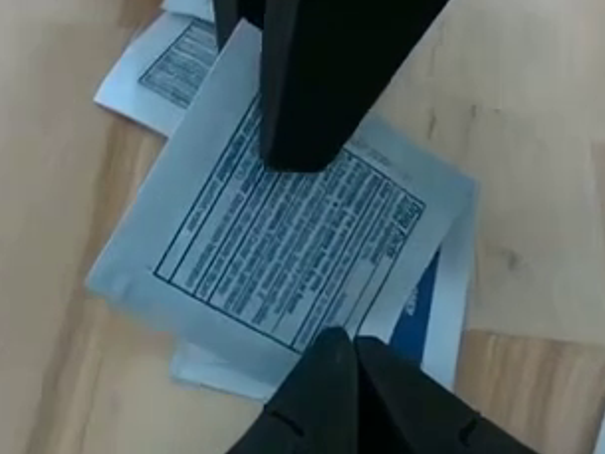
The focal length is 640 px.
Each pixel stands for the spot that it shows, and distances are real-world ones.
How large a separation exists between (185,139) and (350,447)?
0.061m

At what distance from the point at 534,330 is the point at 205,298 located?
0.059 m

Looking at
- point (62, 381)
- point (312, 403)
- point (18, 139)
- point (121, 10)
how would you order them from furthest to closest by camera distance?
point (121, 10), point (18, 139), point (62, 381), point (312, 403)

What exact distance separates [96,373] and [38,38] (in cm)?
8.1

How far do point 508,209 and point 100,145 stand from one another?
84 mm

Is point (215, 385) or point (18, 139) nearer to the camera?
point (215, 385)

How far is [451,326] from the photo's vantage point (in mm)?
115

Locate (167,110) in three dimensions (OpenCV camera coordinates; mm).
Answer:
(-28, -25, 136)

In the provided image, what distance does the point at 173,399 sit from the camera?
0.345 ft

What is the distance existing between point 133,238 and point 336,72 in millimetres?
43

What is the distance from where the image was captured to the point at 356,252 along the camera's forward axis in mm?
114

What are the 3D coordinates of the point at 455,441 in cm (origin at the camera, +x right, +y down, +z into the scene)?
(1.6, 2.3, 6.8)

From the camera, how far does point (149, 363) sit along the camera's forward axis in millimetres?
108

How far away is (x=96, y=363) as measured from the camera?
10.7 centimetres

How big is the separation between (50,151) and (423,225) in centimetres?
7.5

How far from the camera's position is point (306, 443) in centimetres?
6.7

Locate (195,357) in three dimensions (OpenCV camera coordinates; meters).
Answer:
(-0.018, 0.022, 0.109)

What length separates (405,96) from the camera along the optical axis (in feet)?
0.472

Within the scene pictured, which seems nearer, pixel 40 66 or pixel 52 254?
pixel 52 254

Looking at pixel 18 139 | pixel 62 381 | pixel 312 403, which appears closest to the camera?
pixel 312 403

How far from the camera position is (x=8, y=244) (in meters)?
0.118

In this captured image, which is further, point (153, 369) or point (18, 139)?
point (18, 139)

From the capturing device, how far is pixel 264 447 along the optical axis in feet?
0.217
